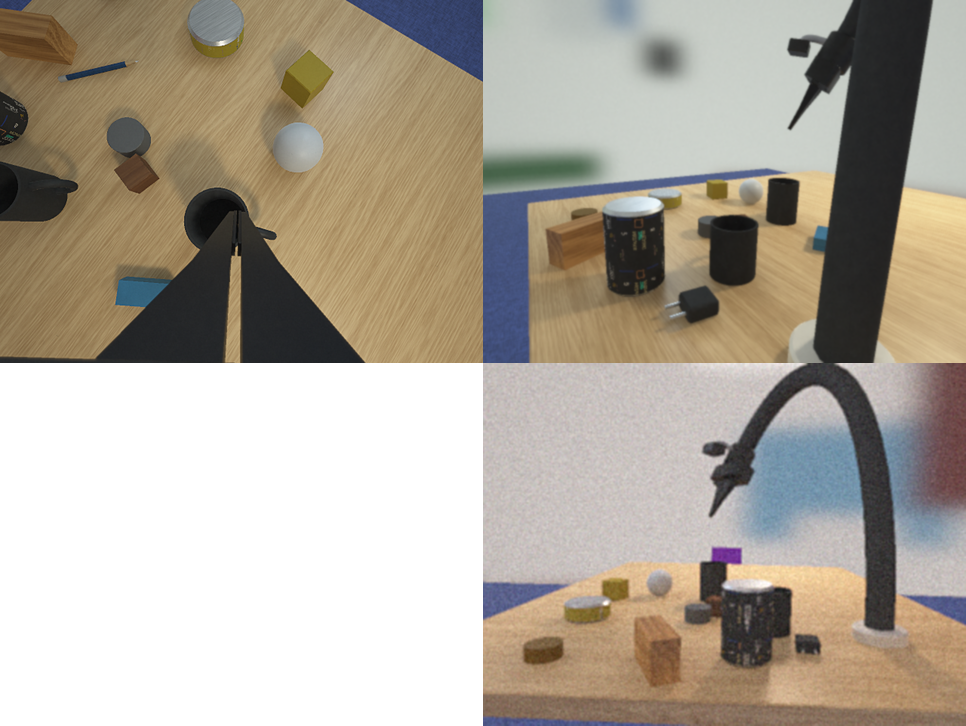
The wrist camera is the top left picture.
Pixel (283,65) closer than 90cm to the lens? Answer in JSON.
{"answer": true}

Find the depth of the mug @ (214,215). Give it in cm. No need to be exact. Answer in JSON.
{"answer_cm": 35}

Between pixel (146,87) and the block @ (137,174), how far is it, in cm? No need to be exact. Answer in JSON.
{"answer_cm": 15}

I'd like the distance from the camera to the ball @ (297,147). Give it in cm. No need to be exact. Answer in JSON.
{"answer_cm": 30}

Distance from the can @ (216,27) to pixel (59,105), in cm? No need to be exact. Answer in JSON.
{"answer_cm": 26}

